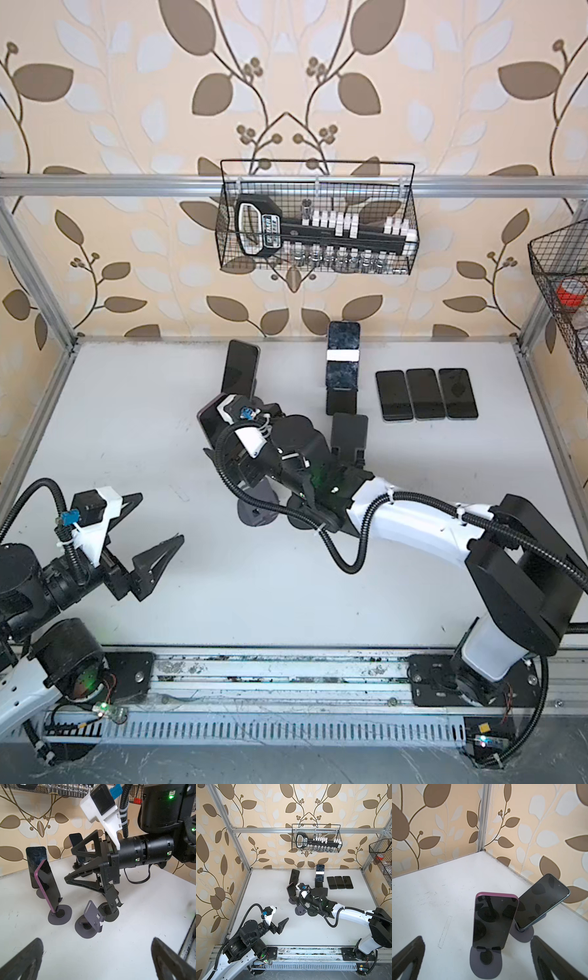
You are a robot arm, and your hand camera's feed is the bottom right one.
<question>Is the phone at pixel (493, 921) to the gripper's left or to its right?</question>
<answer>Should be right.</answer>
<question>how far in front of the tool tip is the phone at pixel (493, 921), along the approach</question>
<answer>8.7 cm ahead.</answer>
